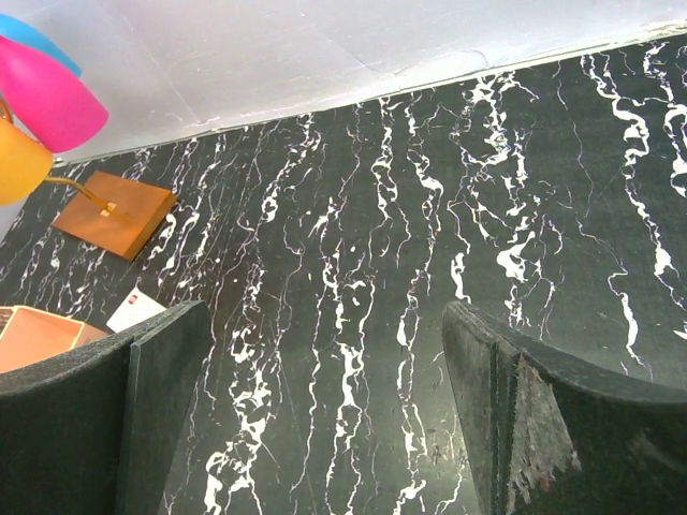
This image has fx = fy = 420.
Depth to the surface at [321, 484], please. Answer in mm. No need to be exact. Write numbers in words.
Three hundred seventy-three millimetres.
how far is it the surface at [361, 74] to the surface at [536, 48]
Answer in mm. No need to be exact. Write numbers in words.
Two hundred thirty-seven millimetres.
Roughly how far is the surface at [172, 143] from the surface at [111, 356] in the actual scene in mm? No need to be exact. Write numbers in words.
Seven hundred thirty millimetres.
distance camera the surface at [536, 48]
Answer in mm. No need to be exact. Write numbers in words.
Five hundred fifty-three millimetres.
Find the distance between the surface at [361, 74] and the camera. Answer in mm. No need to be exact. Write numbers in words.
Six hundred twelve millimetres.
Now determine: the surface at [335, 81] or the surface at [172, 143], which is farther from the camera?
The surface at [172, 143].
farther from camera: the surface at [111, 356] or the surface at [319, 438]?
The surface at [319, 438].
